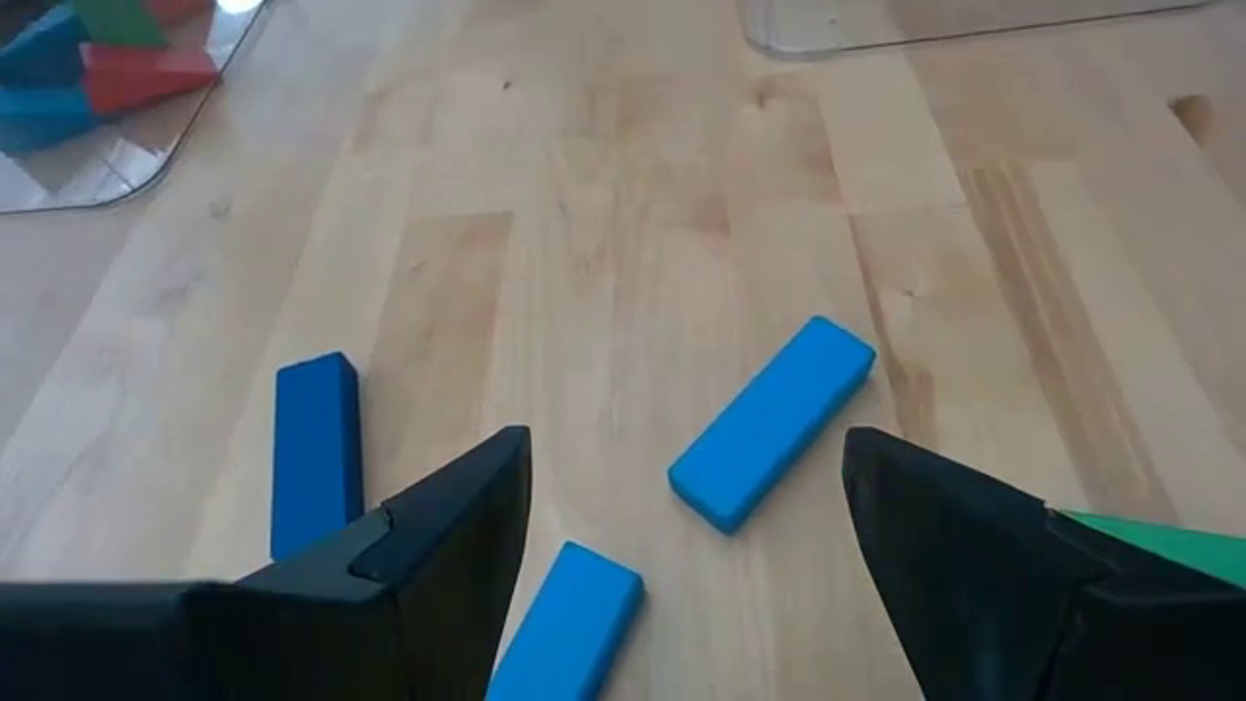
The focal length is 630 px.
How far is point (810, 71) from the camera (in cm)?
30.6
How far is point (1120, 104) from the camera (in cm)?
26.9
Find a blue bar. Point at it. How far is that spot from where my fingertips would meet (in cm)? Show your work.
Where the fingertips would meet: at (685, 466), depth ≈ 11.0 cm
Blue bar: at (773, 423), depth ≈ 19.3 cm
Forward = object depth − fingertip depth = 19.3 − 11.0 = 8.3 cm
Right of the fingertips ≈ 3.5 cm
Down from the fingertips ≈ 0.1 cm
Straight-line distance = √(forward² + right² + down²) = √(8.3² + 3.5² + 0.1²) = 9.0 cm
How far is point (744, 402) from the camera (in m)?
0.198
